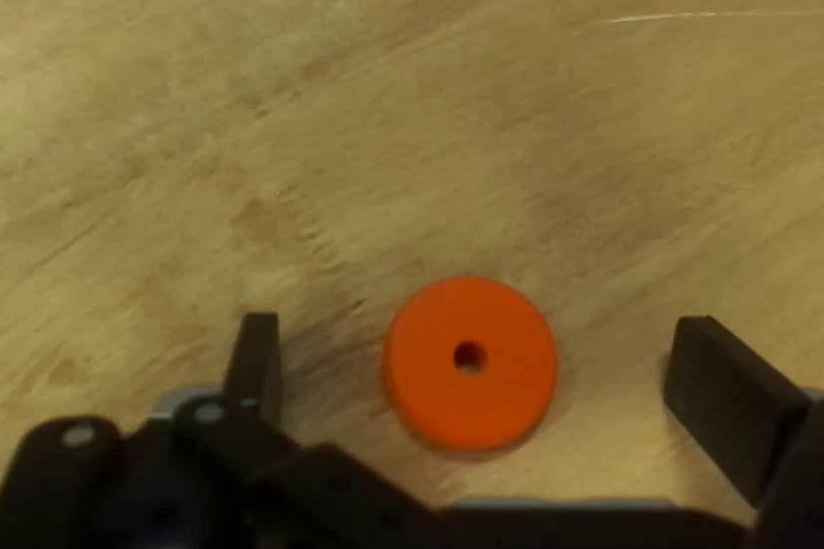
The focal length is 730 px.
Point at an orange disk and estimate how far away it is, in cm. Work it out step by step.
Position in the image: (469, 345)
Opposite edges: (383, 363), (556, 363)
Size in the image = 556 - 383 = 173 px
Actual size ≈ 3.7 cm
Distance = focal length × actual size / size in the image = 730 × 3.7 / 173 = 15.6 cm
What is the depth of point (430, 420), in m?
0.152
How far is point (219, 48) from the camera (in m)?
0.186
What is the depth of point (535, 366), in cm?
15.7
